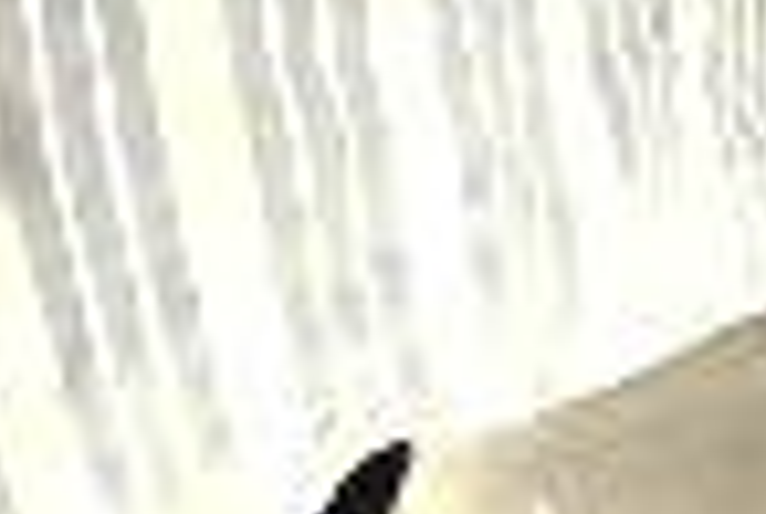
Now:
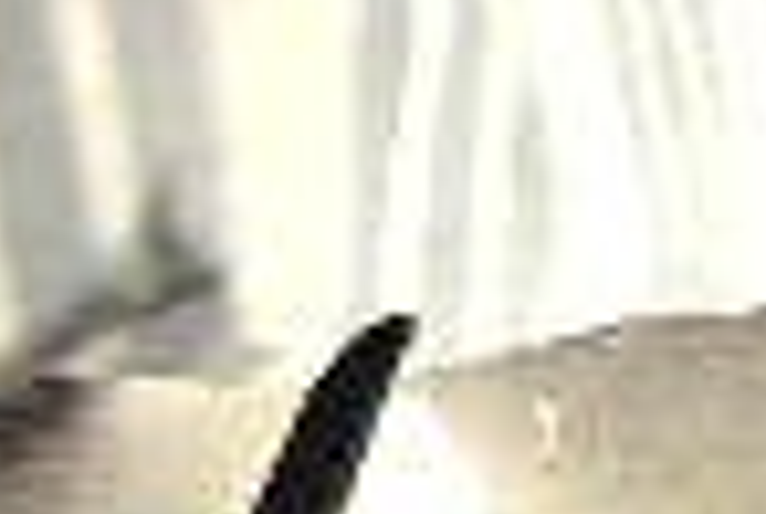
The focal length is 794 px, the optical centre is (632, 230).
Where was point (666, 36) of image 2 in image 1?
[397, 323]
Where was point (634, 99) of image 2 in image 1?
[372, 370]
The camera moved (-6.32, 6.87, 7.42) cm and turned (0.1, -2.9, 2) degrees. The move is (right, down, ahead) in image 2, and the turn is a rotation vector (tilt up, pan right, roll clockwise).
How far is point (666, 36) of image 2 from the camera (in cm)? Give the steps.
In image 1: (397, 323)
Lens distortion: small
With the camera's turn undone = (397, 323) rotated by (-0.1, 2.9, -2) degrees = (443, 330)
Parallax in y = 330 − 36 = 294 px
Pixels from centre = 330 − 230 = 100 px
Depth = (focal length × move down − pixels from centre × move ahead) / parallax = (794 × 6.87 − 100 × 7.42) / 294 = (5454.78 − 742) / 294 = 4712.78 / 294 = 16.0 cm
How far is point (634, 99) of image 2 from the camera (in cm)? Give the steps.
In image 1: (372, 370)
Lens distortion: too large to triangulate
Depth ≈ 15.2 cm
